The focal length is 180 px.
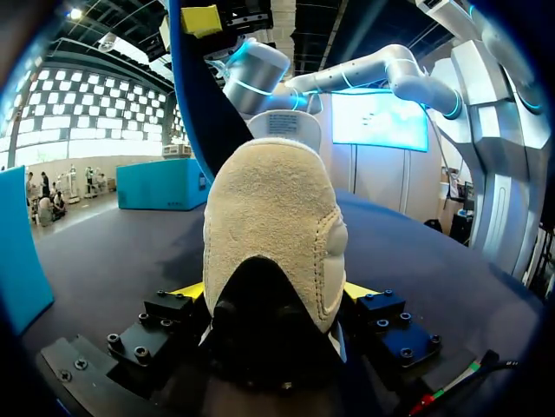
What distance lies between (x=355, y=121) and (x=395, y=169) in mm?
990

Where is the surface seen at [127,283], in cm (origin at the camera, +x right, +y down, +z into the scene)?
(-16.1, 7.6, 13.9)

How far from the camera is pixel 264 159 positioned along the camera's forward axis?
80 millimetres

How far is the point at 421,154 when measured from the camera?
1947mm

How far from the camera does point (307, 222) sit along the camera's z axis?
79 mm

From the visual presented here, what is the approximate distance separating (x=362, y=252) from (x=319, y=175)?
0.209 meters

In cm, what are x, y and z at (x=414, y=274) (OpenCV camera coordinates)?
(17.4, 7.8, 17.1)

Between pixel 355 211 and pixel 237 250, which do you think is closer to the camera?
pixel 237 250

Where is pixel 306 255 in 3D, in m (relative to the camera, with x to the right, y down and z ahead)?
(0.013, 0.018, 0.076)

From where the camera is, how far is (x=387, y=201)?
7.165 ft

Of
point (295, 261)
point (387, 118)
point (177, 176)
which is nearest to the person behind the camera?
point (295, 261)

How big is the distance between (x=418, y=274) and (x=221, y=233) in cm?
23.3

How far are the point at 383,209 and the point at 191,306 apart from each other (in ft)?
2.020

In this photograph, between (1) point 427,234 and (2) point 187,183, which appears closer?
(1) point 427,234

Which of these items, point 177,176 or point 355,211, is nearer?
point 177,176

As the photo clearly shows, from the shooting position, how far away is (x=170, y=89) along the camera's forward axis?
519.8 cm

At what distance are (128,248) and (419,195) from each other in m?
3.025

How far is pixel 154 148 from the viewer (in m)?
5.494

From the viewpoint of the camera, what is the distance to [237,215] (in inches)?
3.19

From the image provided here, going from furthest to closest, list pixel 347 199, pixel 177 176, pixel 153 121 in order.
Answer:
pixel 153 121, pixel 347 199, pixel 177 176

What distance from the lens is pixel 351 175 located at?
212.0 centimetres

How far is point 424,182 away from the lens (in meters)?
2.038

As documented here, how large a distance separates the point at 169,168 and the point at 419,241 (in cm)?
60.8
